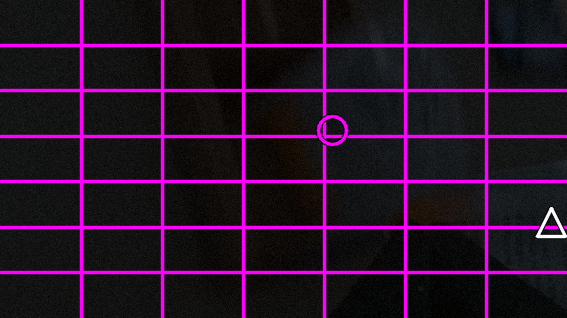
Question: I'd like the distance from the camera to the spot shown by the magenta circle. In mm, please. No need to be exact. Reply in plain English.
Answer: The depth is 200 mm.

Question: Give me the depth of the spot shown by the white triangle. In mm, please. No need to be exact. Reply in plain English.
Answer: Estimated at 109 mm.

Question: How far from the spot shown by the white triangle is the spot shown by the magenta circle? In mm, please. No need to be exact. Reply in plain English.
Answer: Estimated: 102 mm.

